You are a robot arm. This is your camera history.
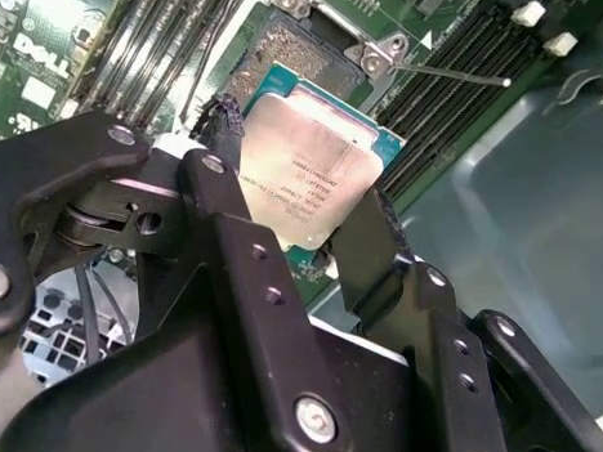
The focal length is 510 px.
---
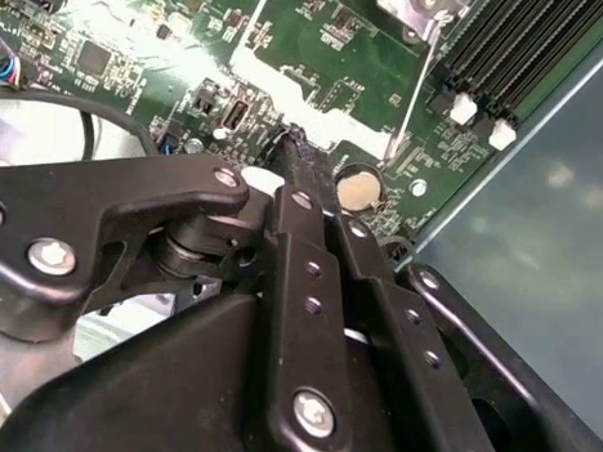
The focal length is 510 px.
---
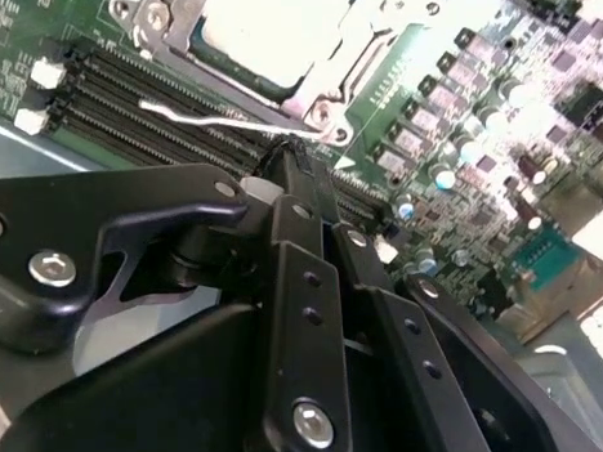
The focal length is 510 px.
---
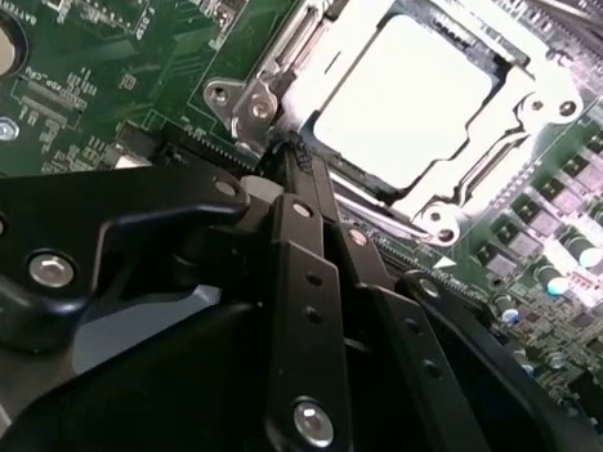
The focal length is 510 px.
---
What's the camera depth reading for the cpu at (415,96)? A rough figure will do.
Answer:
Estimated at 15 cm.
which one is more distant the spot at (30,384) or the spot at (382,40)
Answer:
The spot at (382,40) is deeper.
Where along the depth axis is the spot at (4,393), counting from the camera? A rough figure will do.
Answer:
Depth: 6 cm.
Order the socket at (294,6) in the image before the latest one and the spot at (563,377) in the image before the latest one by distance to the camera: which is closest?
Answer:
The nearer one is the socket at (294,6) in the image before the latest one.
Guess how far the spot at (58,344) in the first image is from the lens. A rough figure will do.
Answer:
Estimated at 30 cm.
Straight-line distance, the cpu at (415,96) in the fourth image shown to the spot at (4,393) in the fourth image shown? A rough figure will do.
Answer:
It's about 13 cm.
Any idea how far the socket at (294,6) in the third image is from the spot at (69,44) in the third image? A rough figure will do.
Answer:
Roughly 8 cm in a straight line.
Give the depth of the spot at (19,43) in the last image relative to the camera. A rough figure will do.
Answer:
Somewhere near 14 cm.
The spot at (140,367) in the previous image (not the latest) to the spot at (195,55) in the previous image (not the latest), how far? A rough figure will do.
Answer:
I'd say 14 cm.
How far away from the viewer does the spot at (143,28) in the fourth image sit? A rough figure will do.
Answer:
About 14 cm.
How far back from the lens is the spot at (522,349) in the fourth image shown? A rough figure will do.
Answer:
The camera is 22 cm from the spot at (522,349) in the fourth image shown.
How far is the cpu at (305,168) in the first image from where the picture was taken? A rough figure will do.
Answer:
It's 15 cm away.
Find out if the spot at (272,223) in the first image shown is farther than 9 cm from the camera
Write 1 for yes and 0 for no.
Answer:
1
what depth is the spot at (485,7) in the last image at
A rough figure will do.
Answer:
I'd estimate 15 cm.
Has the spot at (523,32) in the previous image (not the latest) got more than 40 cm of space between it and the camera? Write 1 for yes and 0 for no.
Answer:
0
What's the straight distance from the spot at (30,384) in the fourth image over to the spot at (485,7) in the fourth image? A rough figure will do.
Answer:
Estimated: 15 cm.
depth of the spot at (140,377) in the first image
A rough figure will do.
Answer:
6 cm.
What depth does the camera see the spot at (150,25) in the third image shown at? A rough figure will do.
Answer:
Depth: 17 cm.
